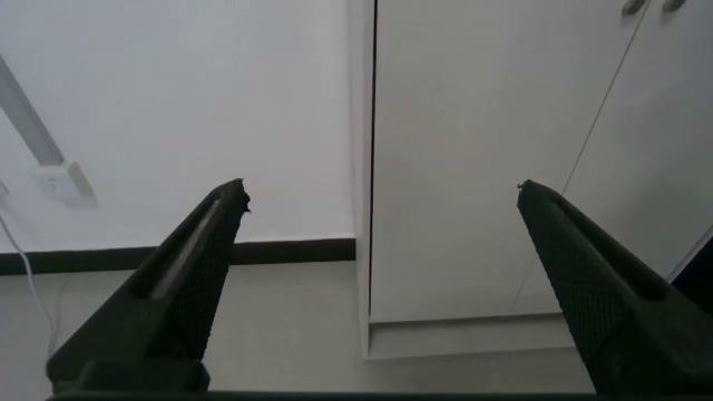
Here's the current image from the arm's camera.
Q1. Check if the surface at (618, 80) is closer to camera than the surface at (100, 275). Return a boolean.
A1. True

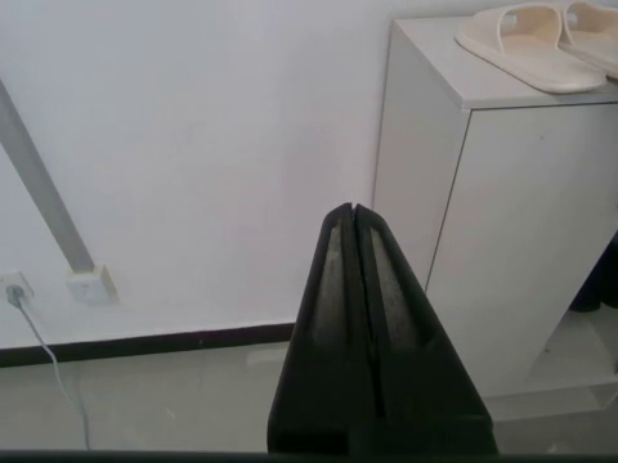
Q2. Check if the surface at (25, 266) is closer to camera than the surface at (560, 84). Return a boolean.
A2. False

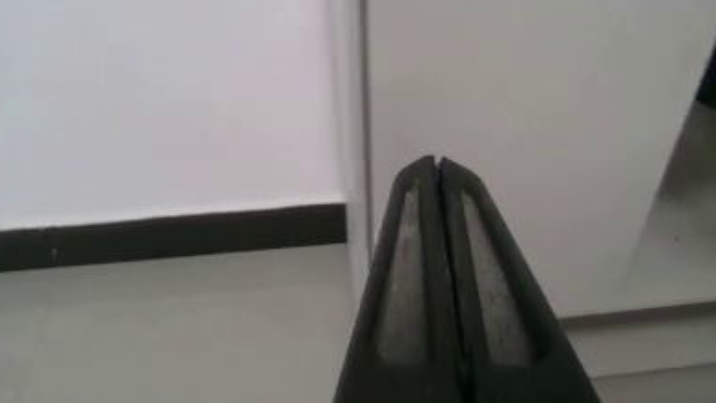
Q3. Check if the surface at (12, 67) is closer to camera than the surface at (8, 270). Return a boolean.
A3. True

